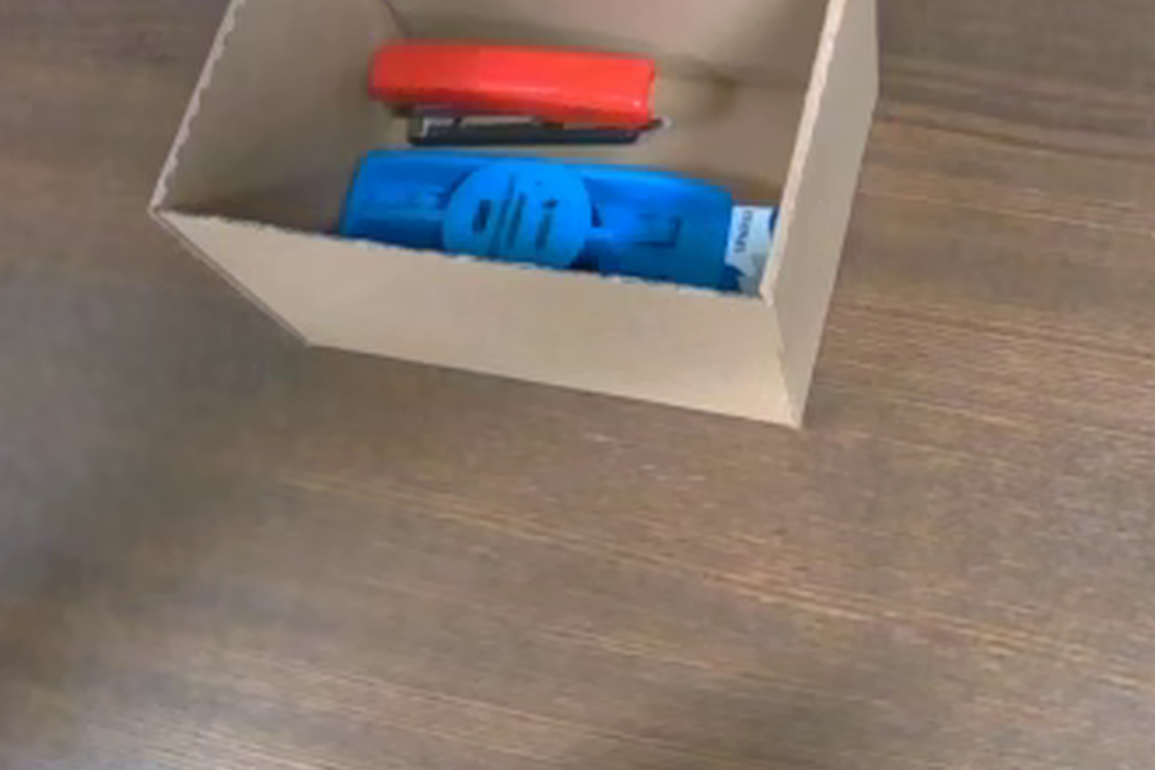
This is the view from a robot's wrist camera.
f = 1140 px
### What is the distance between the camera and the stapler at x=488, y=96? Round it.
41 centimetres

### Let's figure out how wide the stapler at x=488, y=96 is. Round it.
3 centimetres

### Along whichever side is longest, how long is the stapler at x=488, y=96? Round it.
10 centimetres

